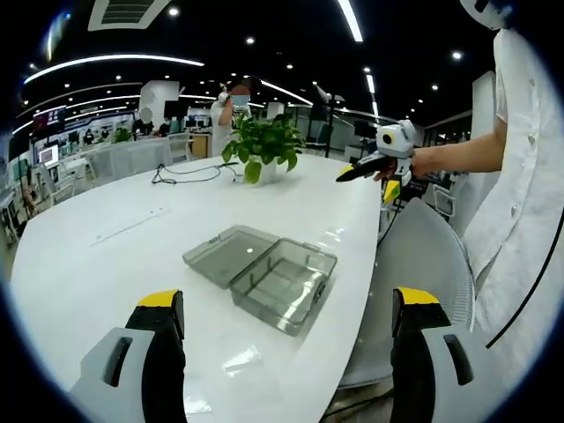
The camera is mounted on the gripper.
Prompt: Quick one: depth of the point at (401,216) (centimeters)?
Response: 43.8

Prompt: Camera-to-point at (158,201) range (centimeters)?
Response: 53.4

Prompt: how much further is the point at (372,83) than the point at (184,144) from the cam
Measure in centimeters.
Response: 79.2

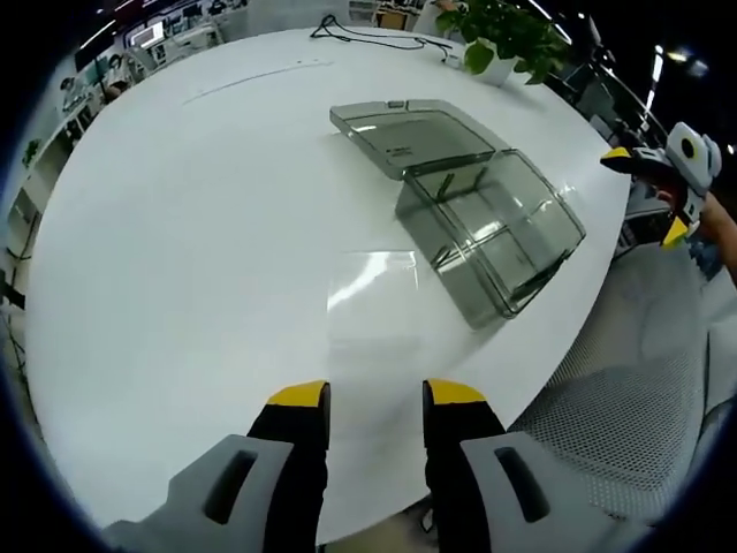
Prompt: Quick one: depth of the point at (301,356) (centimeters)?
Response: 13.5

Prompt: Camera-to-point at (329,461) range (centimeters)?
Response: 11.1

